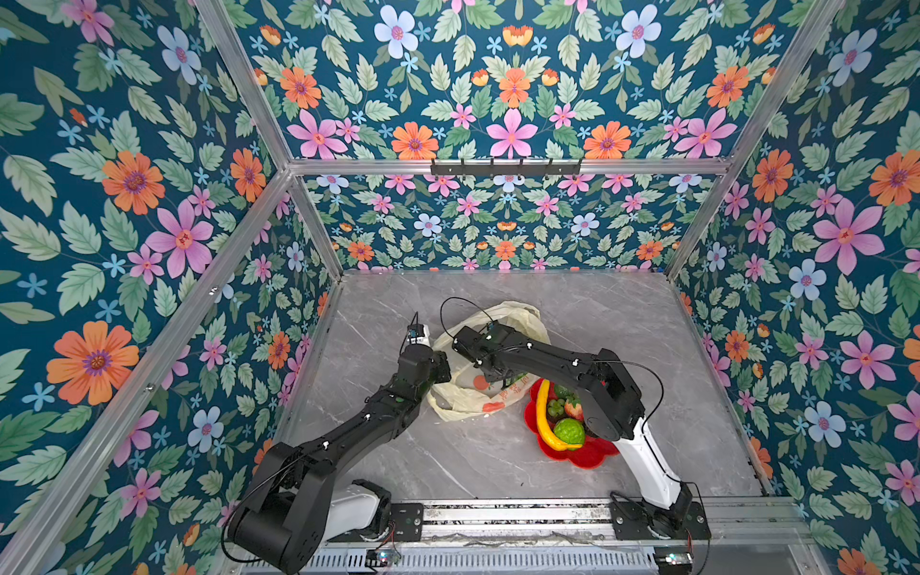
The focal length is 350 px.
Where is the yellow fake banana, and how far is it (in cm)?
(550, 435), 81.9 cm
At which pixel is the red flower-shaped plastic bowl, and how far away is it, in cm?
(594, 451), 82.7 cm
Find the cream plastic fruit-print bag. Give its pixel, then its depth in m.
(467, 395), 0.880 m
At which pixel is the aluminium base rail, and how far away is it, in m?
(544, 519), 0.768 m
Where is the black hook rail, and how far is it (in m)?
(491, 170), 0.939 m
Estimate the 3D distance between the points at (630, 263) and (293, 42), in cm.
112.7
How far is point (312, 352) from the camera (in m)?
1.08
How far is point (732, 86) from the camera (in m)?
0.81
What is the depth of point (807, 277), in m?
0.76
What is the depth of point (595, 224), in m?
1.12
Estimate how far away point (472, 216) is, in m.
1.10
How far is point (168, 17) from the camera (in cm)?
62.2
